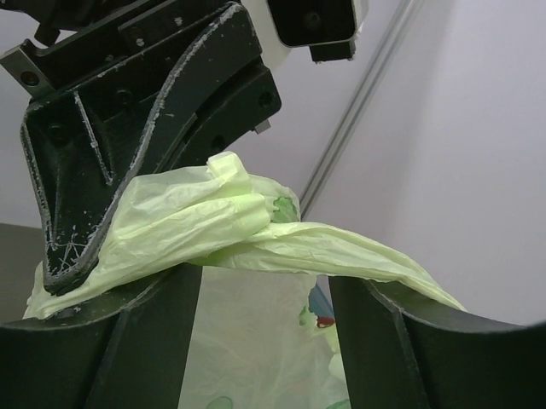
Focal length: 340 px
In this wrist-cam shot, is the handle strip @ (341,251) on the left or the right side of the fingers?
right

